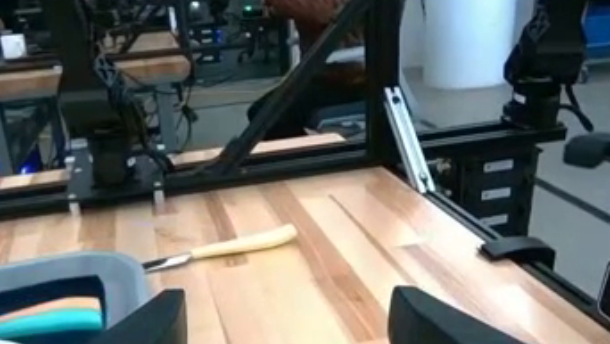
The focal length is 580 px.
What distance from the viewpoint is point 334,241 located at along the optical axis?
0.604 metres

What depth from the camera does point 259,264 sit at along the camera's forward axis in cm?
56.3

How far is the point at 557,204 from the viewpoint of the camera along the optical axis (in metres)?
2.835

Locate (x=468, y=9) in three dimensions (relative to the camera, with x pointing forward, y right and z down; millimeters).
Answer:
(4162, 1093, -1096)

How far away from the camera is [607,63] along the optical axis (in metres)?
4.925

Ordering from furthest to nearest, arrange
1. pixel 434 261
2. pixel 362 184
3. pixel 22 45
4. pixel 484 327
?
pixel 22 45
pixel 362 184
pixel 434 261
pixel 484 327

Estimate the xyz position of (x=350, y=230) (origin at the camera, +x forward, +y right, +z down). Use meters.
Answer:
(0.627, 0.047, 0.064)

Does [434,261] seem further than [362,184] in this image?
No

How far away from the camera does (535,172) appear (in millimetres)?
877

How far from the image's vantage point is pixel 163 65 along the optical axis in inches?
78.60

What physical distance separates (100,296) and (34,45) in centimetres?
207.3

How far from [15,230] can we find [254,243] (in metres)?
0.306

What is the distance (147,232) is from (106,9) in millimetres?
252

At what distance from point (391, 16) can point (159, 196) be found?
1.215ft

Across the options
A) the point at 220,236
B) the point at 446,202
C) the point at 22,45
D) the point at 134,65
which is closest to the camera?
the point at 220,236

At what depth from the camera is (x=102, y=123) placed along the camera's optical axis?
684 millimetres

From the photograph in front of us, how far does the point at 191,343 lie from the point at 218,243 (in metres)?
0.164

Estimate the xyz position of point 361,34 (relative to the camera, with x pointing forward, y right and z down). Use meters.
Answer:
(0.828, 0.074, -0.188)

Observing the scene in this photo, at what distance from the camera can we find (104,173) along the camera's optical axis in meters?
0.726

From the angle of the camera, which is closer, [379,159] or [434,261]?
[434,261]

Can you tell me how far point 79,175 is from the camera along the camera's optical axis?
2.489 feet

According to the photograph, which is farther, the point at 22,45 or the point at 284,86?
the point at 22,45

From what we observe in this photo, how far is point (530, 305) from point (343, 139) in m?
0.446
